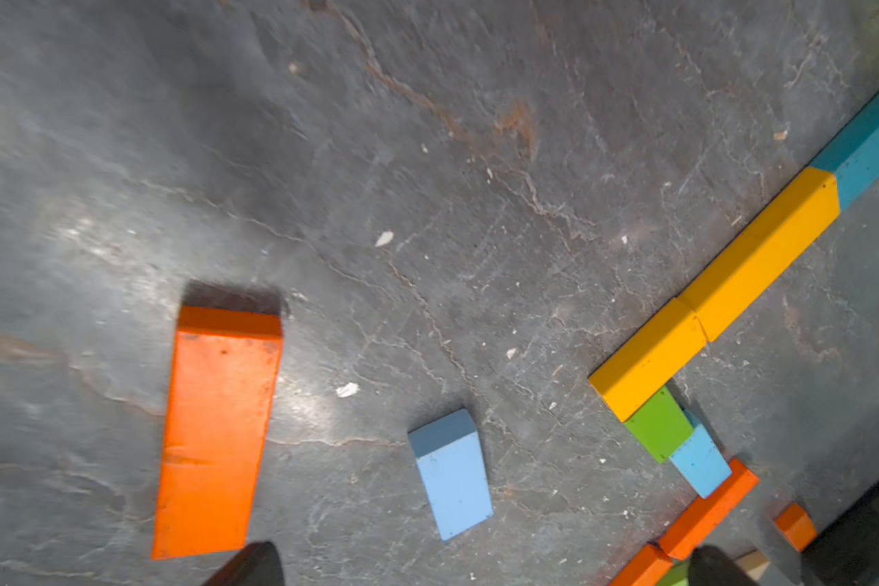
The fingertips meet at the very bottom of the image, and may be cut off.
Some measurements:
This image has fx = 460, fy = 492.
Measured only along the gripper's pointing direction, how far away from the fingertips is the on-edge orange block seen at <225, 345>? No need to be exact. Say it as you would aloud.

five centimetres

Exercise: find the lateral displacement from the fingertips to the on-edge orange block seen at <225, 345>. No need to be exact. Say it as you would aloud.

left eight centimetres

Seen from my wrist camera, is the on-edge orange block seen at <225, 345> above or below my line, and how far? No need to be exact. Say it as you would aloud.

up two centimetres

